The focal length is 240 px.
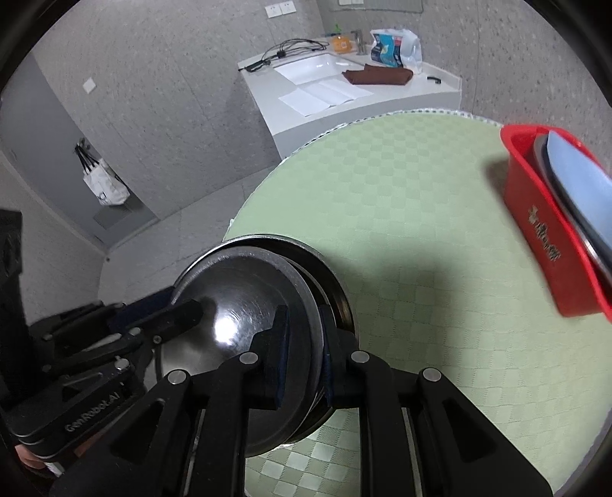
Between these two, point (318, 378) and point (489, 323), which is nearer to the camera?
point (318, 378)

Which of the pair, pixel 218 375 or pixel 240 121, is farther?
pixel 240 121

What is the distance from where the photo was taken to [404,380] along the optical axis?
0.07 m

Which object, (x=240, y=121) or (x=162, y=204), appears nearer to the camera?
(x=240, y=121)

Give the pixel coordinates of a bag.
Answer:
[103,184]

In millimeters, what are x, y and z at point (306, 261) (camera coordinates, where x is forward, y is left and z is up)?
(146, -2, -6)

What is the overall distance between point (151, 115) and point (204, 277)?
1.61 meters

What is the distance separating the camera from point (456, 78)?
45.0 centimetres

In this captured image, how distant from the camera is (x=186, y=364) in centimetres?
13.3

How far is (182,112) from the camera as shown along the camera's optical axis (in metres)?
1.19

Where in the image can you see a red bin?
[543, 237]

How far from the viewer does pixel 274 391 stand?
2.55 inches

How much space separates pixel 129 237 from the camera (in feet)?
6.06

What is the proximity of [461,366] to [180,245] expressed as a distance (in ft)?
5.89

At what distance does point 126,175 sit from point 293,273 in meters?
1.92

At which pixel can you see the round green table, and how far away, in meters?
(421, 214), 0.212 meters

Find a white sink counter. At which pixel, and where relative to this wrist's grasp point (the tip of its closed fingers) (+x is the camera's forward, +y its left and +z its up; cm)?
[395,93], offset (35.6, -24.4, 45.2)

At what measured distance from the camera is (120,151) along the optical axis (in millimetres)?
1188

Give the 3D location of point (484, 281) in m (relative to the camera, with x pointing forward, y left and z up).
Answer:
(0.166, -0.164, -0.027)

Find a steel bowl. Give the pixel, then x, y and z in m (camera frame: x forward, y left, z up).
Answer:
[237, 302], at (0.138, 0.039, -0.031)

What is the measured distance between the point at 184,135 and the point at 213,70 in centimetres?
49.3

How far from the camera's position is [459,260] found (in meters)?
0.18
